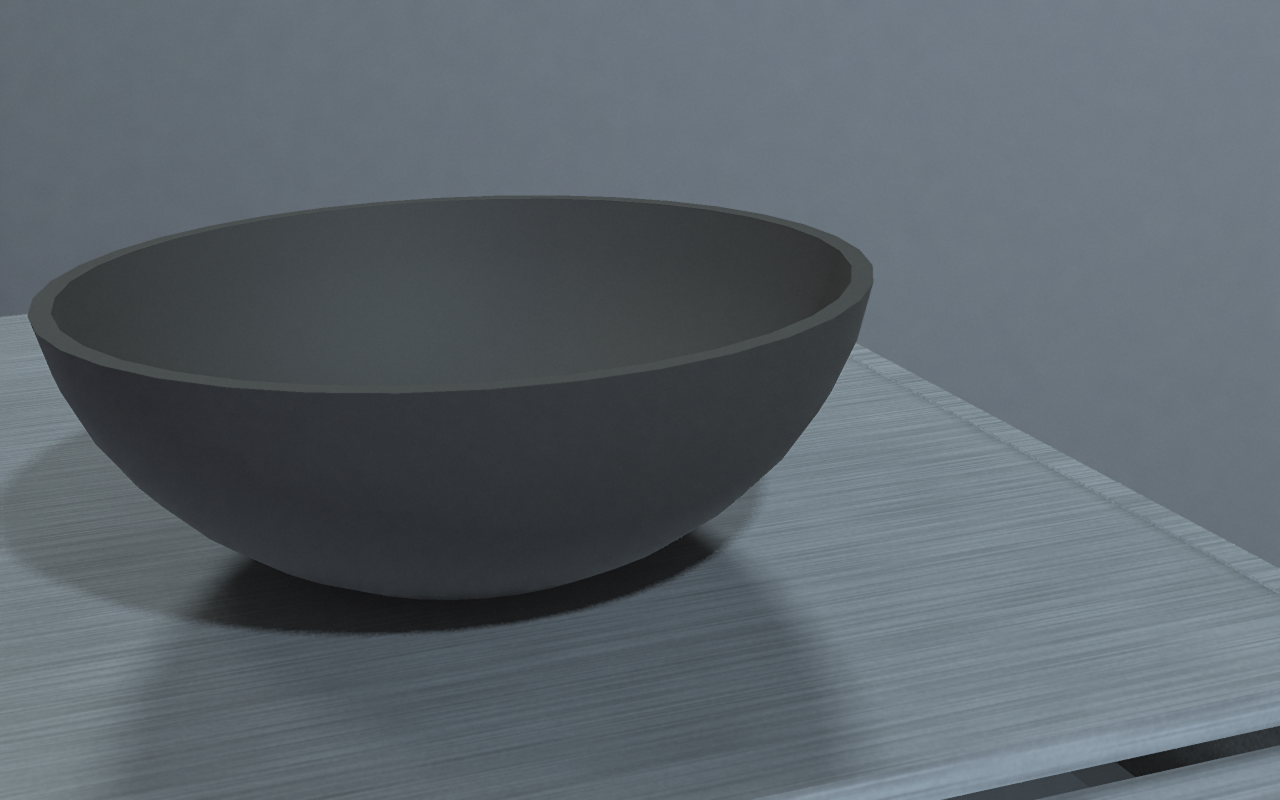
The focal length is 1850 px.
**What's the depth of the bowl located at (450, 318) in this frame, in centimeters?**
31.7 cm

**Length of the straight line joining pixel (674, 238) and the bowl located at (450, 318), in centimeters?**
4.1 cm

**What distance is pixel (464, 625) from the camera at, in centimeters?**
24.4 cm

**distance from camera to pixel (959, 288), in centimeters?**
266.4 cm

**I'm trying to tell which is farther from the camera, pixel (674, 238) or pixel (571, 449).**
pixel (674, 238)

